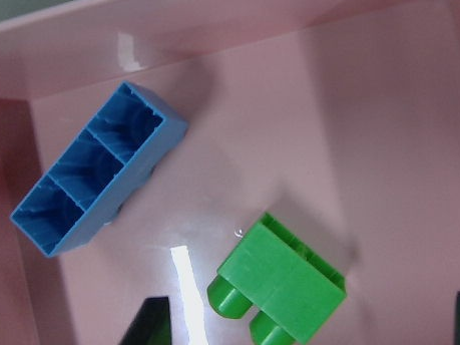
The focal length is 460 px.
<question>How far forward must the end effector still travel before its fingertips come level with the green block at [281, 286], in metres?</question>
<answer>0.10 m</answer>
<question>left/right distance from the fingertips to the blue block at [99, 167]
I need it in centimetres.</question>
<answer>12 cm left</answer>
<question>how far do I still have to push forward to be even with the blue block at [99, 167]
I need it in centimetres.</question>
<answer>12 cm</answer>
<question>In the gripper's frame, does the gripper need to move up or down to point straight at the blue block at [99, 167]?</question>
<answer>up</answer>
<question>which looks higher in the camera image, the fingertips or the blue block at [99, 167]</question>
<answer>the blue block at [99, 167]</answer>
